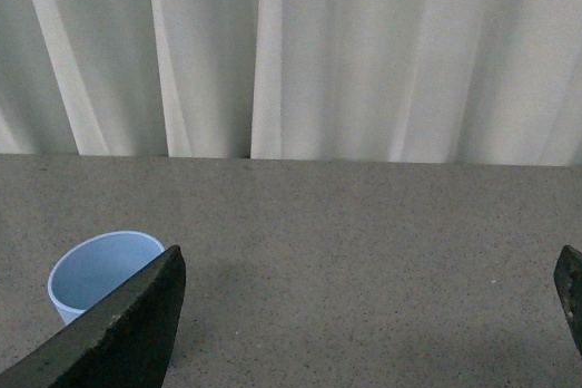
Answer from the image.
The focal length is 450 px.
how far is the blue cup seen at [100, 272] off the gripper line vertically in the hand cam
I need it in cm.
17.2 centimeters down
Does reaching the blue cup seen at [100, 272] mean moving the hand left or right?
left
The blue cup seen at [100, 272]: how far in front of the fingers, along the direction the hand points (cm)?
roughly 17.9 centimeters
